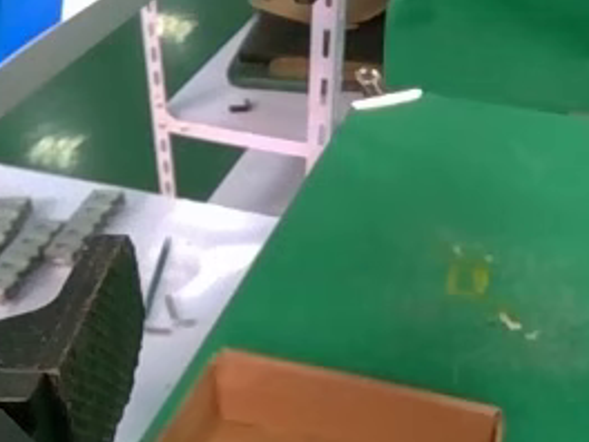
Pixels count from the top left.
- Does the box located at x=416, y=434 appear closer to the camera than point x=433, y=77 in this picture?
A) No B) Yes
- B
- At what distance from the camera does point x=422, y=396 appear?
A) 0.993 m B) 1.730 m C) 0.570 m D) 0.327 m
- C
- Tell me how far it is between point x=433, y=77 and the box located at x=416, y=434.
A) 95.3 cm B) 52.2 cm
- A
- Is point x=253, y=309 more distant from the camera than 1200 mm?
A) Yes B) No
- B
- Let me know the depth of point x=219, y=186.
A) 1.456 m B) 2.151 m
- B
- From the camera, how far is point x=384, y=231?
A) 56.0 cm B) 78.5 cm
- B
